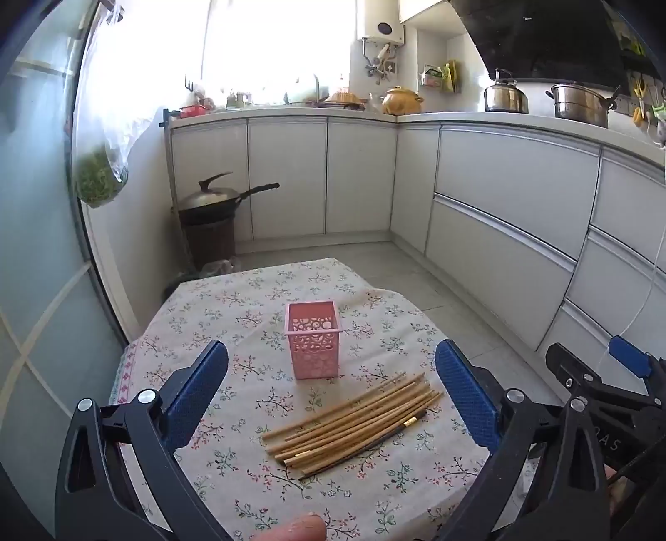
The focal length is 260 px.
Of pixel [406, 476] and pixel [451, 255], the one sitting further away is pixel [451, 255].
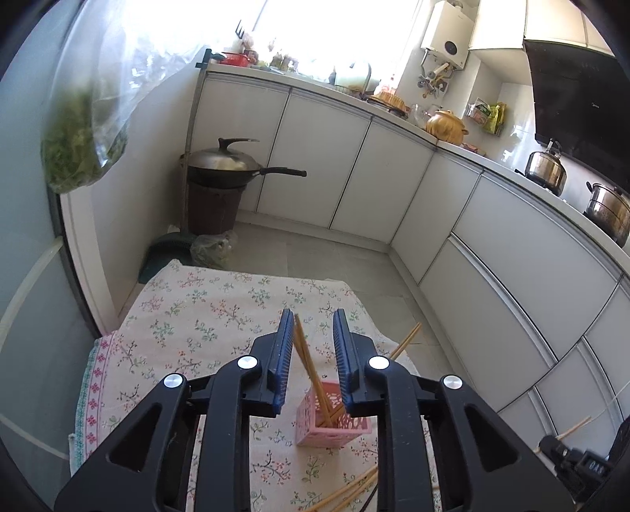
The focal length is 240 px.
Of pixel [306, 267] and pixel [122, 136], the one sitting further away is pixel [306, 267].
